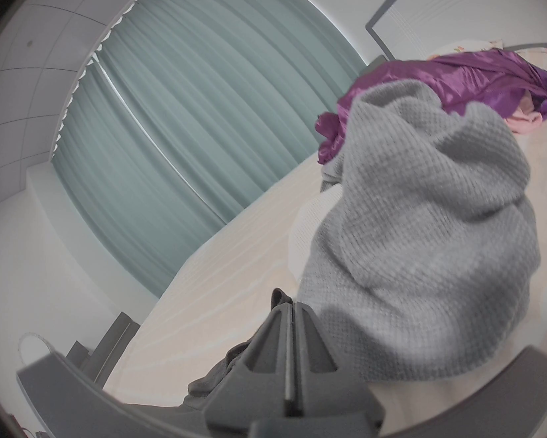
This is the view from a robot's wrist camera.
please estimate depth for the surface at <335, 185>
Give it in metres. 0.211 m
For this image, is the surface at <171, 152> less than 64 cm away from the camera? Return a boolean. false
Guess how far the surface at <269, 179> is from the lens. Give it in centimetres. 134.9 cm
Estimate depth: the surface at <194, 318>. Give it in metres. 0.312 m
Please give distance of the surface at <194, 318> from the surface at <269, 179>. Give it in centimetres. 116.5 cm
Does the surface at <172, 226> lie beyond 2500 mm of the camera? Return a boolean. false
